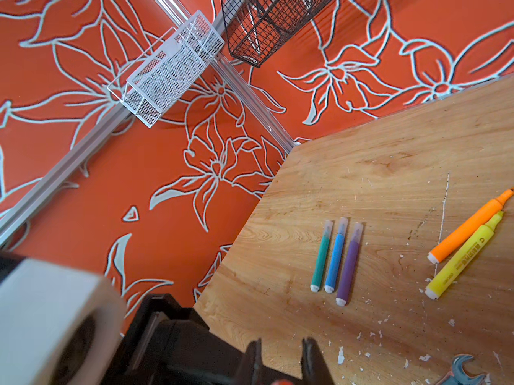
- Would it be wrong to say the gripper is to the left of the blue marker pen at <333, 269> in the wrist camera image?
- No.
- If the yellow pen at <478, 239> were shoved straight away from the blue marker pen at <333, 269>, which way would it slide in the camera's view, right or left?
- Right.
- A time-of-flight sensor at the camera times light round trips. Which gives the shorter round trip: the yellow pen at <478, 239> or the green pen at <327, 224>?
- The yellow pen.
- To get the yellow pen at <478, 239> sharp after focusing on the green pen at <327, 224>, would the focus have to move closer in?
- Yes.
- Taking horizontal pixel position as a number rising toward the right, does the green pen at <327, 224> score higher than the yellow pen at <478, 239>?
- No.
